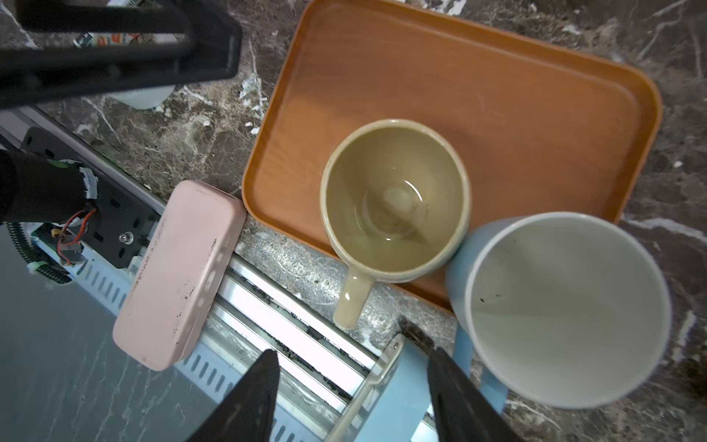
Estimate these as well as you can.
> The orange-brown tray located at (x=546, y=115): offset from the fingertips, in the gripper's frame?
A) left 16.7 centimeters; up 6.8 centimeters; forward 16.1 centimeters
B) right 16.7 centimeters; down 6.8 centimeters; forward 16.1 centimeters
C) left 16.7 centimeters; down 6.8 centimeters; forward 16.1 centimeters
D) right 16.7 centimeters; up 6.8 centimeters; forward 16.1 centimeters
D)
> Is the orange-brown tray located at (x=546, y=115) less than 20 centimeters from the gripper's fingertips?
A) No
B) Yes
A)
